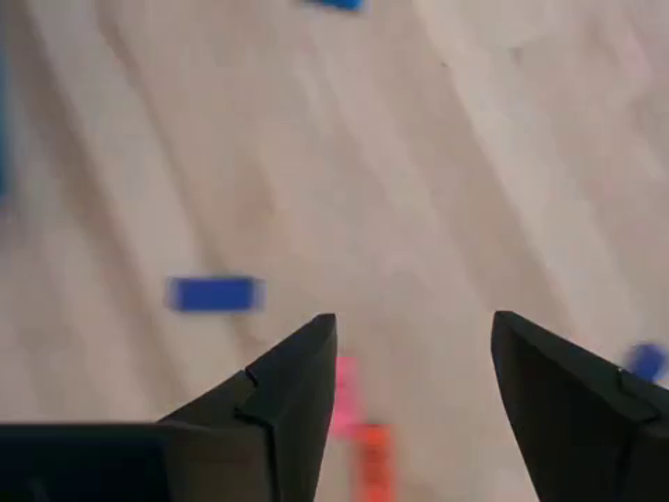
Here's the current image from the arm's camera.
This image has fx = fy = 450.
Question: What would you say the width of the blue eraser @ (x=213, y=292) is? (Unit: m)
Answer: 0.021 m.

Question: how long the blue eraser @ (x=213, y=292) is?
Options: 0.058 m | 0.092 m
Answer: 0.058 m

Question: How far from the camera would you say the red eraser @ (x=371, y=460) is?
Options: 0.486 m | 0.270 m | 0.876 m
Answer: 0.270 m

